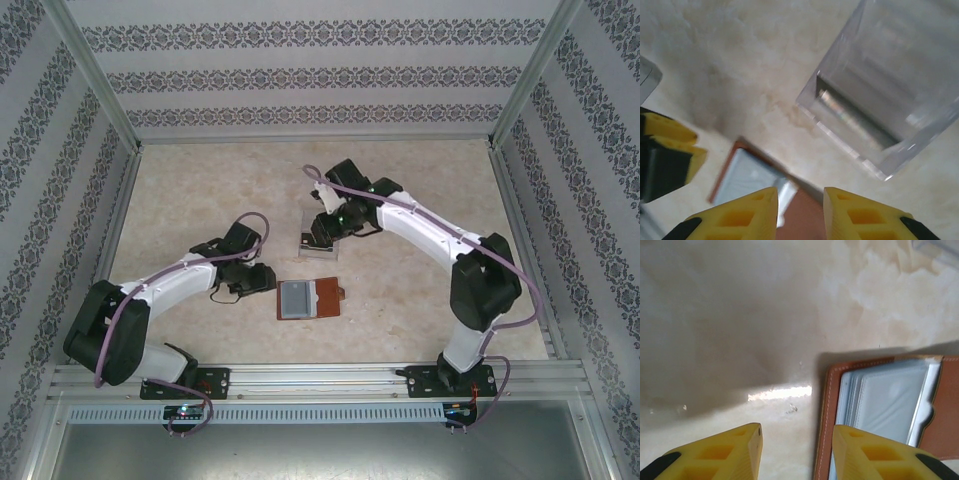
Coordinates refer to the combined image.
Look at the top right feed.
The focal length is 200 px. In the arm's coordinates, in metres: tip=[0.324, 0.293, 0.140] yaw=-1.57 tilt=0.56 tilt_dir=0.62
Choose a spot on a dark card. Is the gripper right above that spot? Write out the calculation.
Dark card: at (854, 115)
Spot straight below the gripper: (840, 154)
Gap right in the picture ≈ 0.015 m
Gap up in the picture ≈ 0.042 m
Picture right, in the arm's axes = (cos(yaw), sin(yaw)) = (cos(-1.57), sin(-1.57)) = (0.001, -1.000)
Picture up, in the arm's axes = (-sin(yaw), cos(yaw)) = (1.000, 0.001)
Move = gap right × picture right + gap up × picture up = 0.015 × (0.001, -1.000) + 0.042 × (1.000, 0.001) = (0.042, -0.015) m
Target = tip + move = (0.324, 0.293) + (0.042, -0.015) = (0.366, 0.278) m
Distance to move = √(0.042² + (-0.015)²) = 0.045 m
Lined up (within 0.02 m)? 0.045 ≥ 0.02, so no
